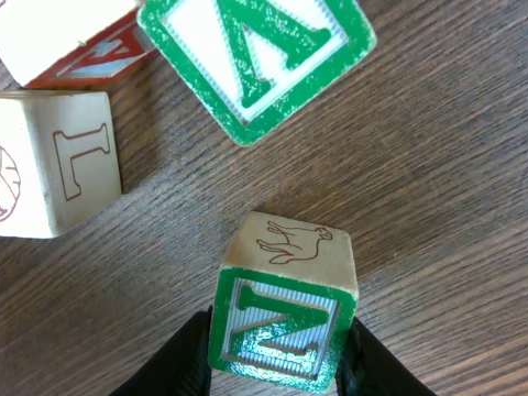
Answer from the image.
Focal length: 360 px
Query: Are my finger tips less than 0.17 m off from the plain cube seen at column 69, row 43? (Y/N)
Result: Y
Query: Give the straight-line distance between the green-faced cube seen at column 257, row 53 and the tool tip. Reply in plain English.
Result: The separation between the fingertips and the green-faced cube seen at column 257, row 53 measures 6.9 cm.
